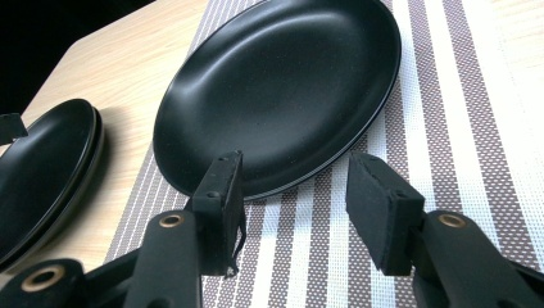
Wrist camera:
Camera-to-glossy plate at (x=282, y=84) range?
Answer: 0.235 m
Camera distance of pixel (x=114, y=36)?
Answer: 0.528 m
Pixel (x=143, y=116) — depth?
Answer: 0.330 m
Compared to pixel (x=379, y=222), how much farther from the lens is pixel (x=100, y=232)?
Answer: 0.183 m
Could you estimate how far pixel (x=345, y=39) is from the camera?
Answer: 0.220 m
